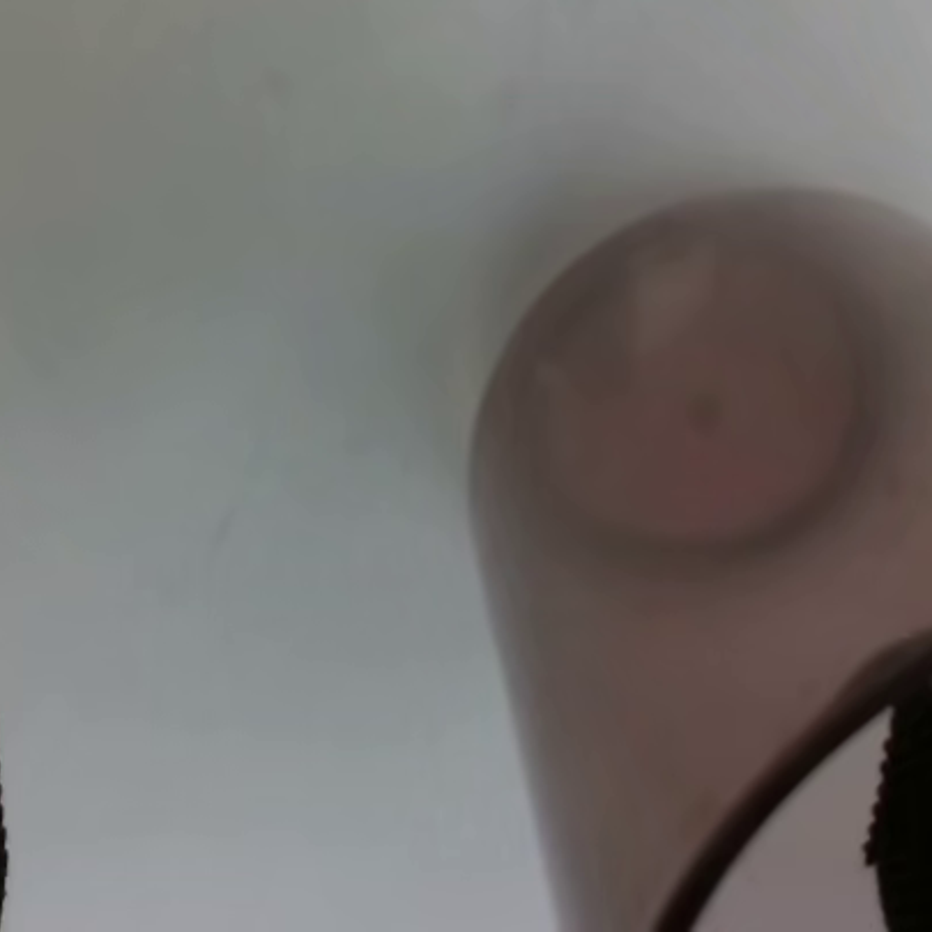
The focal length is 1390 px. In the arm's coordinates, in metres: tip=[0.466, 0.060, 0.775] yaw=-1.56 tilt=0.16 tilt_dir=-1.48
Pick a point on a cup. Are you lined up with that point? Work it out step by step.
Cup: at (739, 521)
Where the gripper would land: (367, 486)
Error right in the image ≈ 0.046 m
Error up in the image ≈ -0.007 m
Image right, in the arm's axes = (cos(yaw), sin(yaw)) = (cos(-1.56), sin(-1.56)) = (0.011, -1.000)
Image up, in the arm's axes = (-sin(yaw), cos(yaw)) = (1.000, 0.011)
Move = error right × image right + error up × image up = 0.046 × (0.011, -1.000) + (-0.007) × (1.000, 0.011) = (-0.006, -0.046) m
Target = tip + move = (0.466, 0.060) + (-0.006, -0.046) = (0.460, 0.014) m
Distance to move = √((-0.006)² + (-0.046)²) = 0.046 m
Lined up (within 0.02 m)? 0.046 ≥ 0.02, so no
